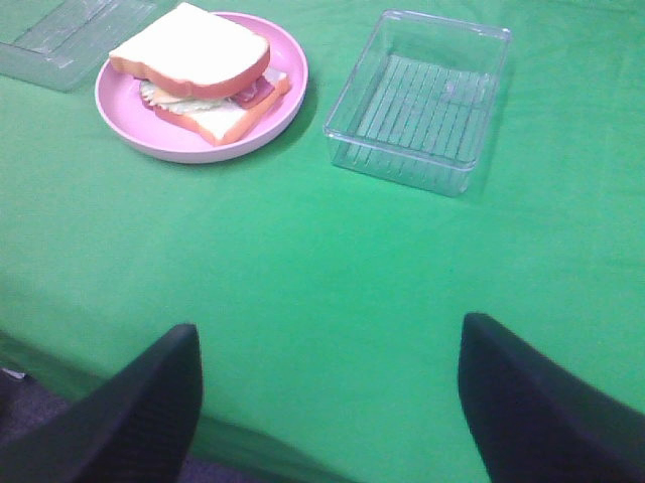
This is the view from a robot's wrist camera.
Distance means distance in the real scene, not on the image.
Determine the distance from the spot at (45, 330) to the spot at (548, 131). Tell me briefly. Best guess: 466 millimeters.
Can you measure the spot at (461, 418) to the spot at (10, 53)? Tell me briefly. About 589 millimeters.
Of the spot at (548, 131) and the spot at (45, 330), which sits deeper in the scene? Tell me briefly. Looks like the spot at (548, 131).
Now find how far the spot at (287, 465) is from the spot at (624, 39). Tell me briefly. About 557 millimeters apart.
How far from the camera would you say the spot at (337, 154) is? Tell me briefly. Maybe 451 millimeters.
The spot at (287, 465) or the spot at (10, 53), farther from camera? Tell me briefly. The spot at (10, 53) lies farther out.
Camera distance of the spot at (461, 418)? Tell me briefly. 338 millimeters.
